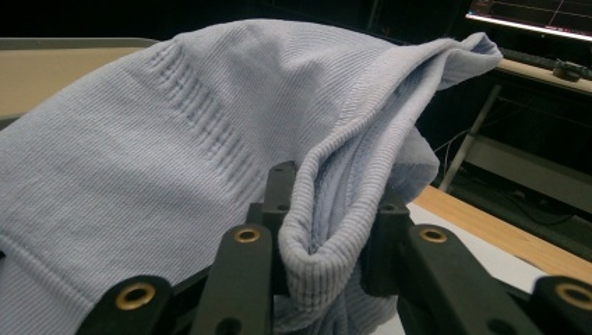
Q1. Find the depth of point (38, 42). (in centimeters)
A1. Somewhere near 33.4 cm.

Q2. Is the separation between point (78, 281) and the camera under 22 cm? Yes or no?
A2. yes

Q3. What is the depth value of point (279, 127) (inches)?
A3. Approximately 4.0 in.

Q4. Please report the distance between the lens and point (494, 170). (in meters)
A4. Point (494, 170) sits about 1.469 m away.

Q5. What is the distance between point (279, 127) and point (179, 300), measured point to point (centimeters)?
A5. I'd say 6.0 cm.

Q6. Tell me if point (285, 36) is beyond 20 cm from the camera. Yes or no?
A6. no

